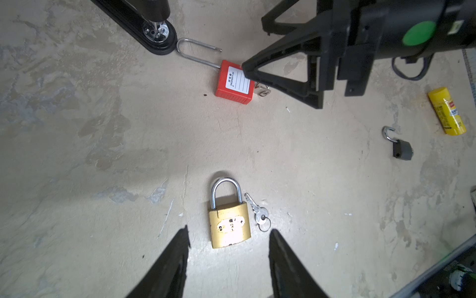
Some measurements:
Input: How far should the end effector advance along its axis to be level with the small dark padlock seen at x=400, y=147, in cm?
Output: Around 19.8 centimetres
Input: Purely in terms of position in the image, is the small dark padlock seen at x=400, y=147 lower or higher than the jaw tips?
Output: Higher
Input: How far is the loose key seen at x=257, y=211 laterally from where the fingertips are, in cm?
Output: Right 4.0 centimetres
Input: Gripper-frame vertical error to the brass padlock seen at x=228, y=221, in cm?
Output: Down 7.2 centimetres
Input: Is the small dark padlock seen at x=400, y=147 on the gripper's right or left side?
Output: Right
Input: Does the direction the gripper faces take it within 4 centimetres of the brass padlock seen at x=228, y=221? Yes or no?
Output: No
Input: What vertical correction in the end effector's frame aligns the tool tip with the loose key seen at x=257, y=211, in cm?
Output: Down 8.4 centimetres
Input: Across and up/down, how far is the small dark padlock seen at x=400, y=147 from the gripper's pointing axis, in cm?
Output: Right 31.1 centimetres, down 5.1 centimetres
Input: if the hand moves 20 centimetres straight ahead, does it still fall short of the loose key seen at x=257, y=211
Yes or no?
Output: No
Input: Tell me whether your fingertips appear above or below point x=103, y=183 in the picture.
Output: Below
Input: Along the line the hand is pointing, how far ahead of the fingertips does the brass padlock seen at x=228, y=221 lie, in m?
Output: Around 0.072 metres
